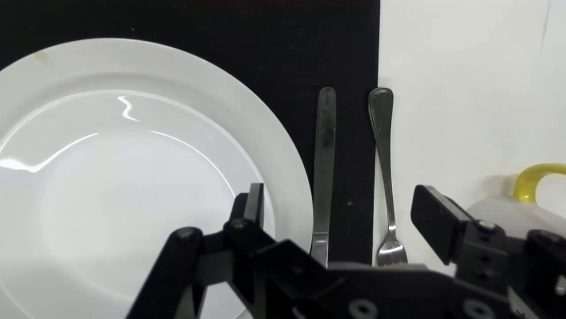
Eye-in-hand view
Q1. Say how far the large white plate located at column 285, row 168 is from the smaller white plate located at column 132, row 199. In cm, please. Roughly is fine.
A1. 11

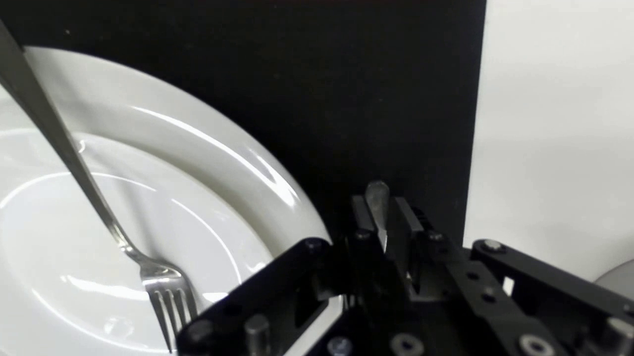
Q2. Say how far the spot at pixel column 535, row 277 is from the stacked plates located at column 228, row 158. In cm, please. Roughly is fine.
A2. 12

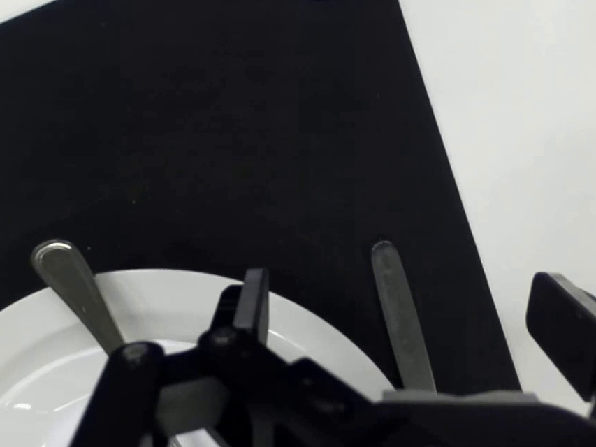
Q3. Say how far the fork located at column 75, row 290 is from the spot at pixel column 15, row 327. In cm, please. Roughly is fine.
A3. 4

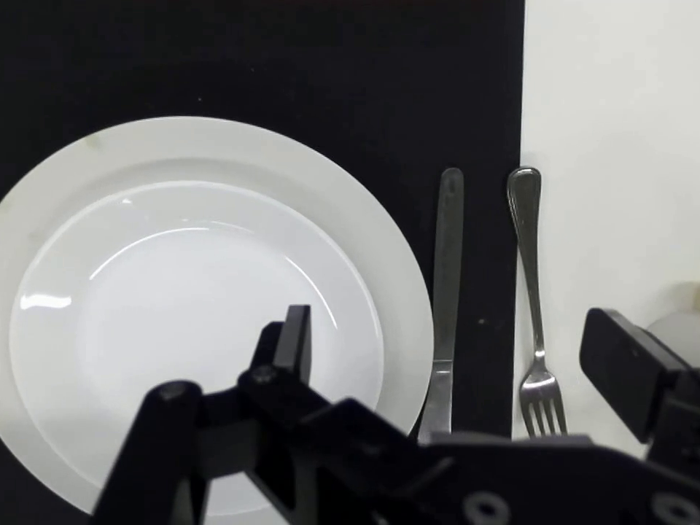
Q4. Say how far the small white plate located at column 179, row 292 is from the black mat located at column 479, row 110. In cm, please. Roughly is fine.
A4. 18

